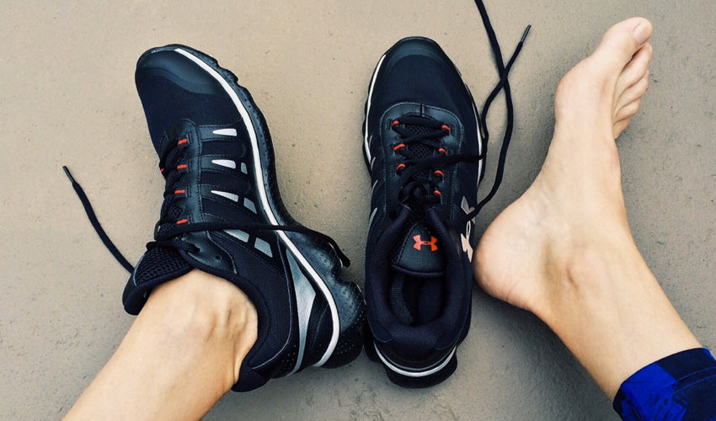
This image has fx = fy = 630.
Give me the direct distance from the black running shoe @ (419, 211) to the surface at (611, 246). Use cm. A rough figure will do.
14 cm
Give me the direct distance from the surface at (549, 77) to the surface at (566, 119). Use cm. A rough figure will do.
7 cm
Which is farther from the spot the photo was taken from, the surface at (611, 246) or the surface at (549, 77)?
The surface at (549, 77)
